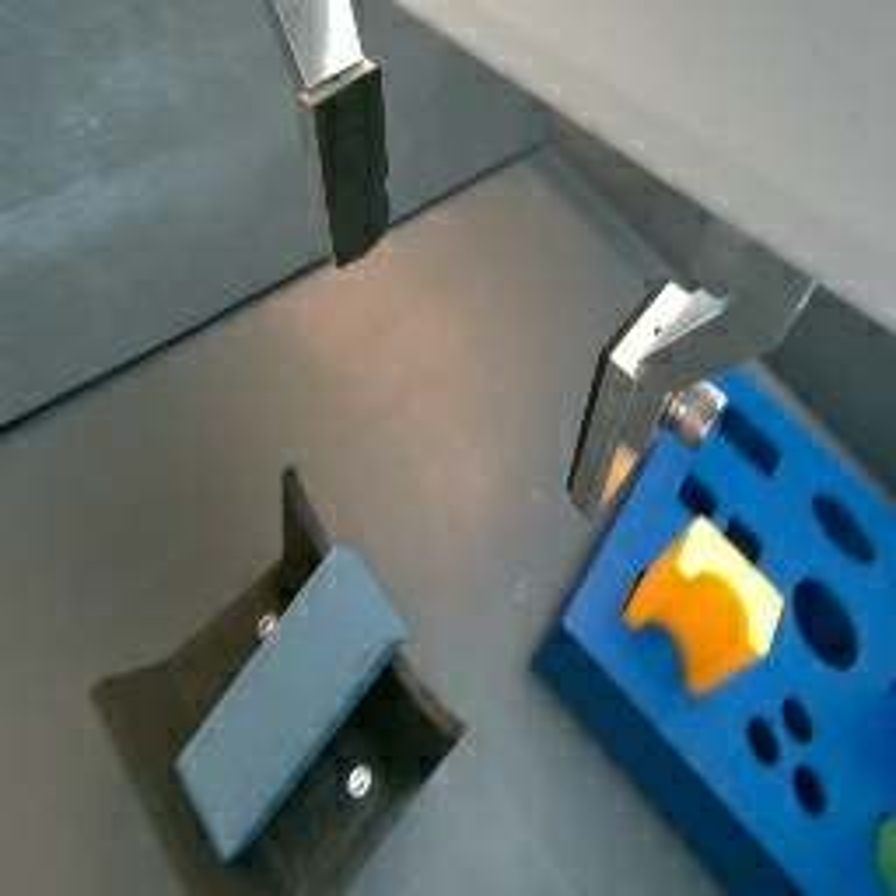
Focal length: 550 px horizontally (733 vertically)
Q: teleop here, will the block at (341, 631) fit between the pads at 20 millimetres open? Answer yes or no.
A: no
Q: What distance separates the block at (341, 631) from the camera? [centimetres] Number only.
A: 22.6
